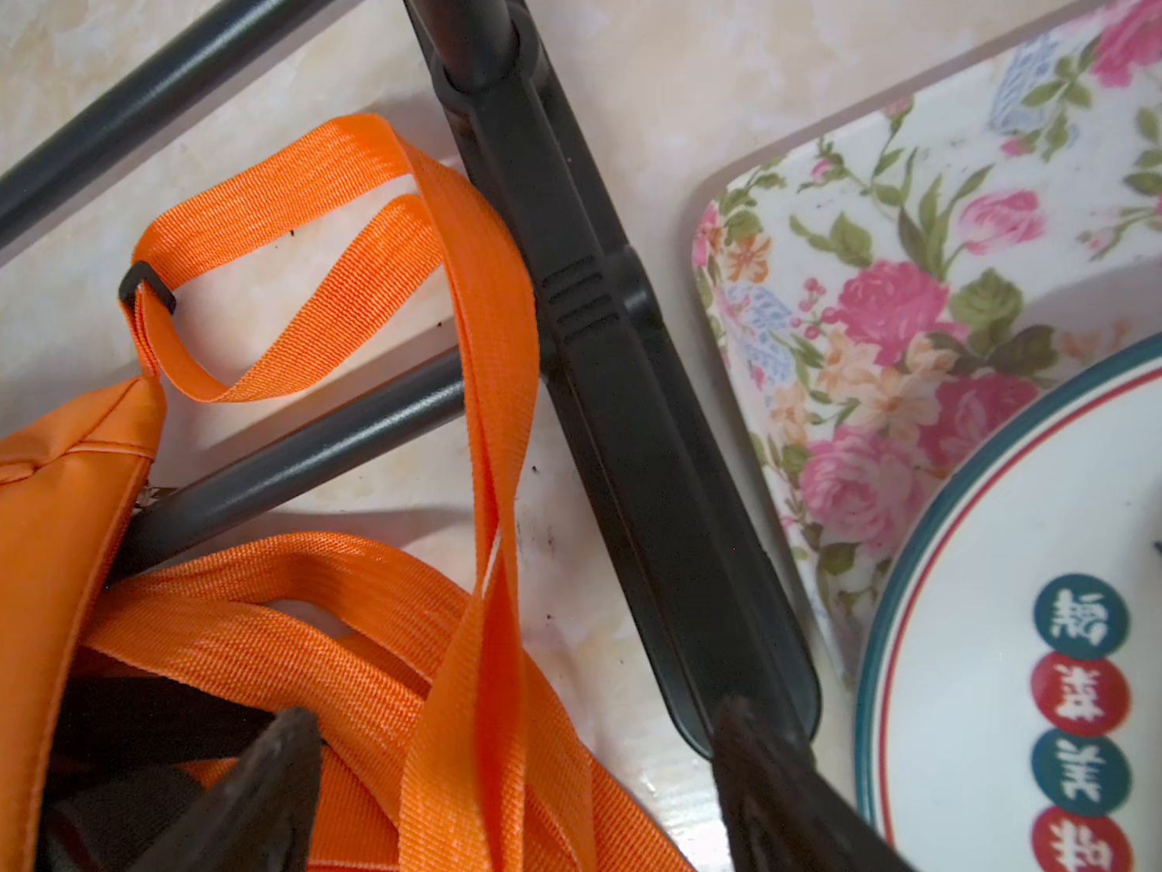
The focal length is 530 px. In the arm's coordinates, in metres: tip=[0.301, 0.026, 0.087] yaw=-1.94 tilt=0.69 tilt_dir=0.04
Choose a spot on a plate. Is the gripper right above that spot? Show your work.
Plate: at (1086, 552)
Where the gripper would land: (609, 646)
Error right in the picture ≈ 0.117 m
Error up in the picture ≈ 0.029 m
Picture right, in the arm's axes = (cos(yaw), sin(yaw)) = (cos(-1.94), sin(-1.94)) = (-0.361, -0.933)
Picture up, in the arm's axes = (-sin(yaw), cos(yaw)) = (0.933, -0.361)
Move = error right × picture right + error up × picture up = 0.117 × (-0.361, -0.933) + 0.029 × (0.933, -0.361) = (-0.015, -0.120) m
Goal = tip + move = (0.301, 0.026) + (-0.015, -0.120) = (0.286, -0.094) m
Length of the move = √((-0.015)² + (-0.120)²) = 0.121 m
Lined up (within 0.02 m)? 0.121 ≥ 0.02, so no
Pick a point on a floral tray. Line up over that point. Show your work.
Floral tray: at (882, 308)
Where the gripper would land: (609, 646)
Error right in the picture ≈ 0.083 m
Error up in the picture ≈ 0.094 m
Picture right, in the arm's axes = (cos(yaw), sin(yaw)) = (cos(-1.94), sin(-1.94)) = (-0.361, -0.933)
Picture up, in the arm's axes = (-sin(yaw), cos(yaw)) = (0.933, -0.361)
Move = error right × picture right + error up × picture up = 0.083 × (-0.361, -0.933) + 0.094 × (0.933, -0.361) = (0.058, -0.111) m
Goal = tip + move = (0.301, 0.026) + (0.058, -0.111) = (0.359, -0.085) m
Length of the move = √(0.058² + (-0.111)²) = 0.125 m
Lined up already (within 0.02 m)? 0.125 ≥ 0.02, so no
